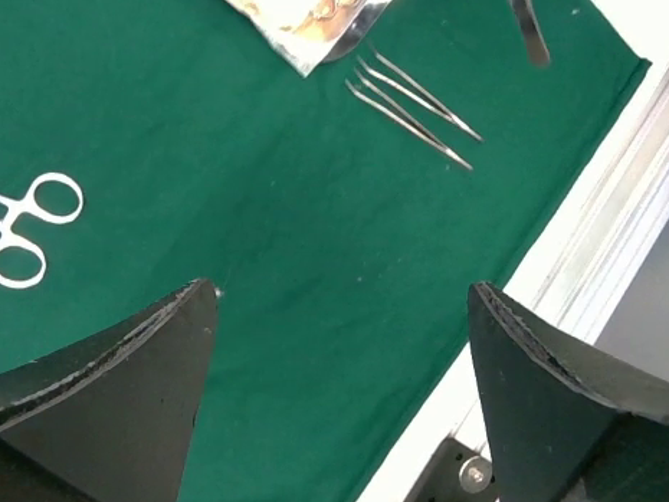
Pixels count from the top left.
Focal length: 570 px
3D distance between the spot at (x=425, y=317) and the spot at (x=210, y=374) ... 6 in
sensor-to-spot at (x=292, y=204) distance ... 15 in
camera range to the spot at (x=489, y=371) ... 5 in
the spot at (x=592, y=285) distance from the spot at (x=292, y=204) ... 11 in
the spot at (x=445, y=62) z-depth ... 16 in
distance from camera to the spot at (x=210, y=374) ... 15 in
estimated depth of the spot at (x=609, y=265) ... 19 in
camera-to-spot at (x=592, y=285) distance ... 19 in
